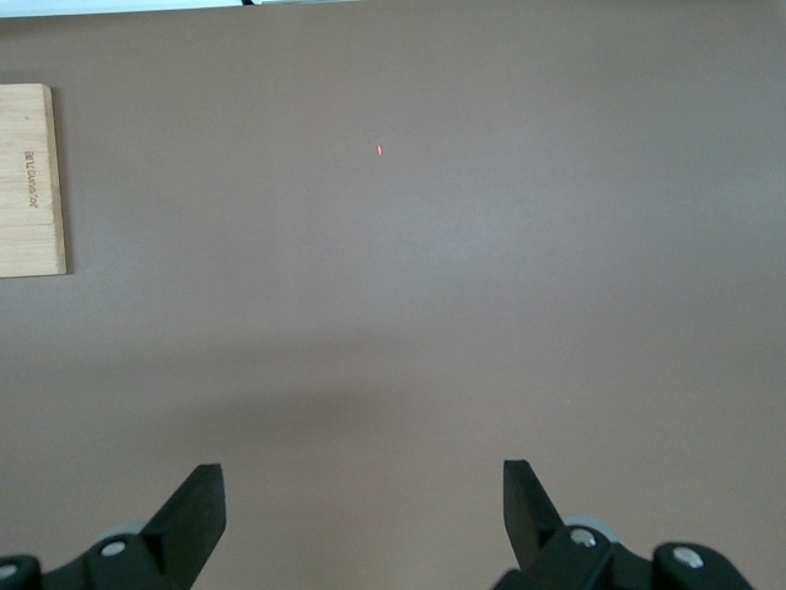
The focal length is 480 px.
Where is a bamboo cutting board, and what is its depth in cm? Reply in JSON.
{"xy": [31, 218], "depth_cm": 59.2}
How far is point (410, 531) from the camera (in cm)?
63.8
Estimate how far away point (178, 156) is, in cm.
60.8
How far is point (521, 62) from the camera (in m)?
0.608
